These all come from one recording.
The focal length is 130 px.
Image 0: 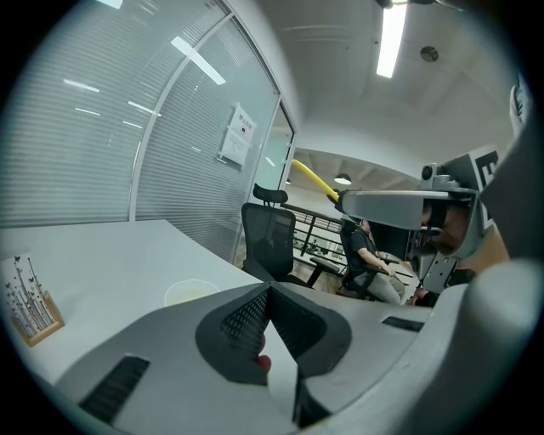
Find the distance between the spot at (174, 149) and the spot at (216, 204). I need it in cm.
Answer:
56.2 centimeters
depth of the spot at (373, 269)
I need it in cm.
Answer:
104.2 centimeters
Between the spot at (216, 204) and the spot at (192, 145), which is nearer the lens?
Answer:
The spot at (192, 145)
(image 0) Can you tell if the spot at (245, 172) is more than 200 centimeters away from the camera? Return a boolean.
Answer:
False
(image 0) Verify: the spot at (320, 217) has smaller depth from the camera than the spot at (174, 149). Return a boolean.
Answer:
False
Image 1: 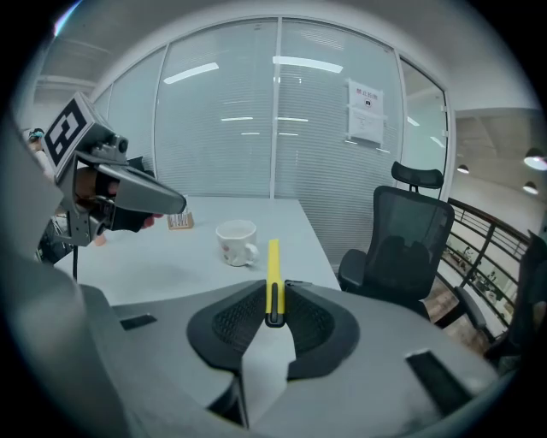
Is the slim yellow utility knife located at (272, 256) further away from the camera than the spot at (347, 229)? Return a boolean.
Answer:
False
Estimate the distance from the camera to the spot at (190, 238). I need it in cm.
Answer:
41.6 centimeters
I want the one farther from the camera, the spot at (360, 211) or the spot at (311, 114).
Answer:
The spot at (360, 211)
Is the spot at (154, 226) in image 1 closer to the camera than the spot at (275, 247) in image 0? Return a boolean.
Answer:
True
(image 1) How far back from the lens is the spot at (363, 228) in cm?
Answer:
107.0 centimeters
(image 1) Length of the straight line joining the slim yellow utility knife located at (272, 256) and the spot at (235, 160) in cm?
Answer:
93.3 centimeters
